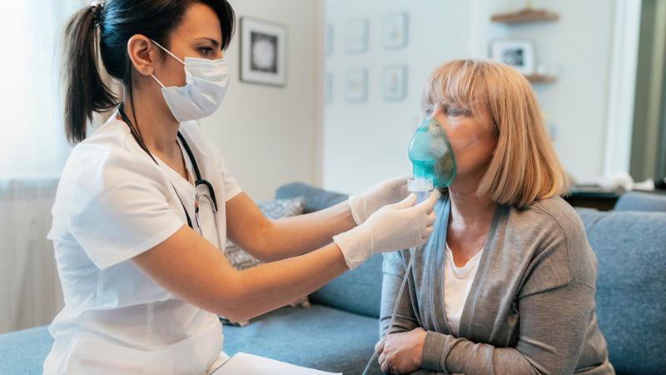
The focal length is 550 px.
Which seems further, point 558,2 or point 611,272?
point 558,2

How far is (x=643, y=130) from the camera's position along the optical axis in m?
4.55

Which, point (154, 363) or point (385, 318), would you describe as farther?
point (385, 318)

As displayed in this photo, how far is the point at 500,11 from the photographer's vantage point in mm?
4867

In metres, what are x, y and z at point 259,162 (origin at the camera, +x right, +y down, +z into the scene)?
(-0.46, -0.15, 3.44)

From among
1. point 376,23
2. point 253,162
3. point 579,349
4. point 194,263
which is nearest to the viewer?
point 194,263

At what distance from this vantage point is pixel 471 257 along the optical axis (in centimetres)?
137

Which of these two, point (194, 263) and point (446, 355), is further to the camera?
point (446, 355)

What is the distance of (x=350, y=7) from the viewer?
5.75 meters

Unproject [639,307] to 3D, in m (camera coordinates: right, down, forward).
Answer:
(0.92, 0.36, 1.67)

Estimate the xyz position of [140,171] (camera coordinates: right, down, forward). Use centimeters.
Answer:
(-38, -3, 111)

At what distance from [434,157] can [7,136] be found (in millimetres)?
1955

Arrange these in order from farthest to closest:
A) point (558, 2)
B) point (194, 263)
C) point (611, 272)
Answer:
1. point (558, 2)
2. point (611, 272)
3. point (194, 263)

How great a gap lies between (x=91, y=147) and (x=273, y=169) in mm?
2429

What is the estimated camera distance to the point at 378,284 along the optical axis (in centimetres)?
226

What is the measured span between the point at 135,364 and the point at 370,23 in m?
4.94

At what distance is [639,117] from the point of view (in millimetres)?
4547

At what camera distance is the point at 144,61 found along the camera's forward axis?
1.22 metres

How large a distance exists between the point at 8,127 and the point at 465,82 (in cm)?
199

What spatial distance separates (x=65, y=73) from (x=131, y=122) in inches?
9.0

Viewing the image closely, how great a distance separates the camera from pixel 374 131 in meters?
5.66

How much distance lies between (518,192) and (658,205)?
1185mm

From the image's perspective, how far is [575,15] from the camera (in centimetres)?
451
